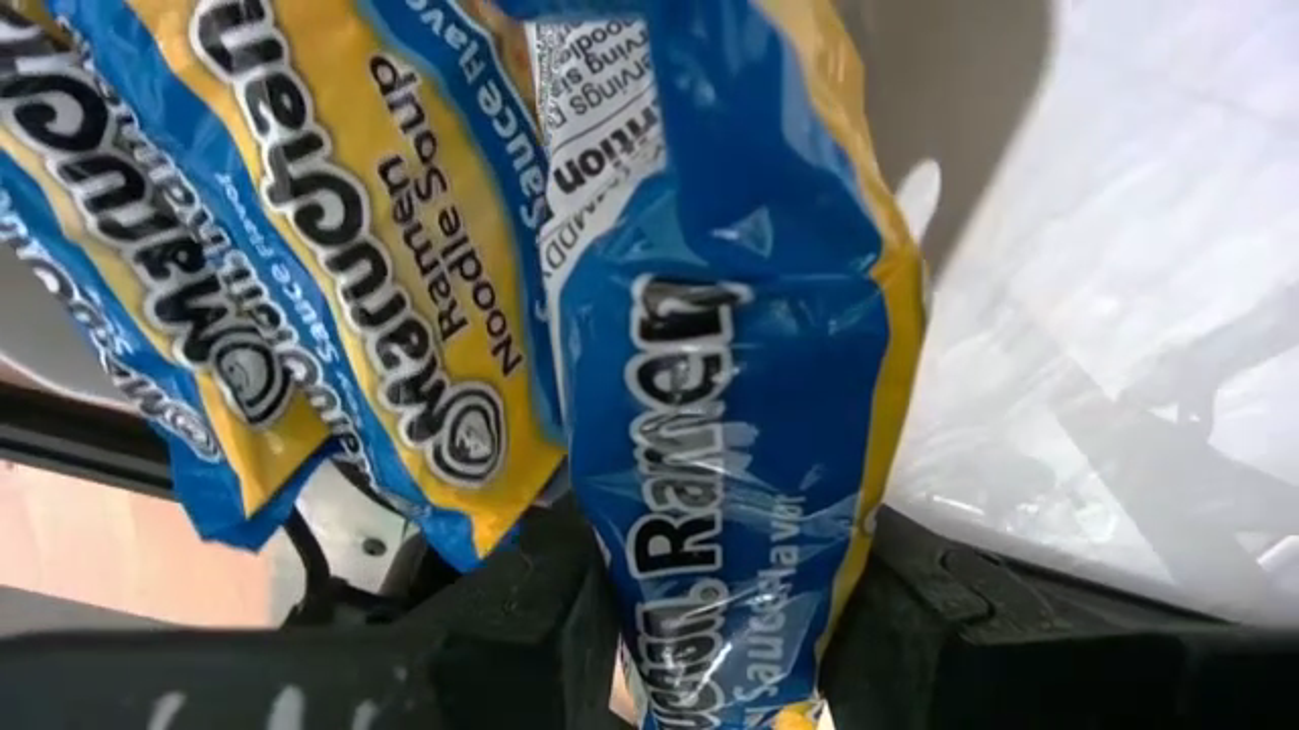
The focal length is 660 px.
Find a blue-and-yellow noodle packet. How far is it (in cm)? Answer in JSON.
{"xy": [335, 112], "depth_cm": 10.6}
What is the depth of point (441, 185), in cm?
12.0
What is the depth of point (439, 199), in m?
0.120
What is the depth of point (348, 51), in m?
0.106
